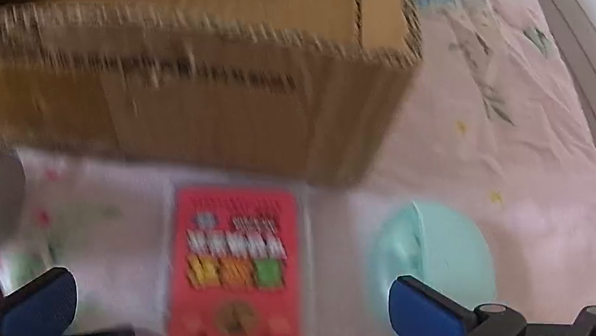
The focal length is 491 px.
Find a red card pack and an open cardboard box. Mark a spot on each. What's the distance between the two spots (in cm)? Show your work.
Red card pack: at (235, 291), depth ≈ 16.6 cm
Open cardboard box: at (186, 101), depth ≈ 15.8 cm
Gap across the image ≈ 6.6 cm
Depth gap = 16.6 - 15.8 = 0.8 cm
Distance = √(gap across the image² + depth gap²) = √(6.6² + 0.8²) = 6.6 cm
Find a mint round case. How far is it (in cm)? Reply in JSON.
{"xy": [437, 258], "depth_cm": 16.3}
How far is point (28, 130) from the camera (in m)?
0.185
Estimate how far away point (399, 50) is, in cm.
14.4
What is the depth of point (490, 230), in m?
0.190
